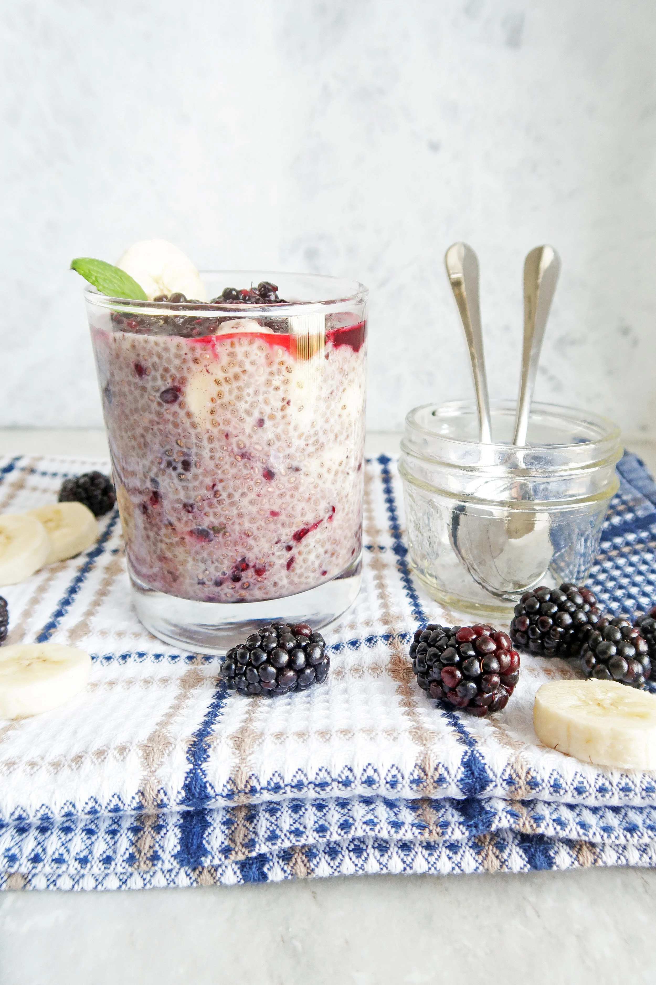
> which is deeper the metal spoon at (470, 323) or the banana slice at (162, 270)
The metal spoon.
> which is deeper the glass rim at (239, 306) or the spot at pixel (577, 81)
The spot at pixel (577, 81).
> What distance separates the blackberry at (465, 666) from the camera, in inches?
10.1 in.
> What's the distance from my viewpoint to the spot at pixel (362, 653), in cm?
29.4 cm.
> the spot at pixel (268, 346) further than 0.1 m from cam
Yes.
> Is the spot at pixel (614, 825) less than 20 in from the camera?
Yes.
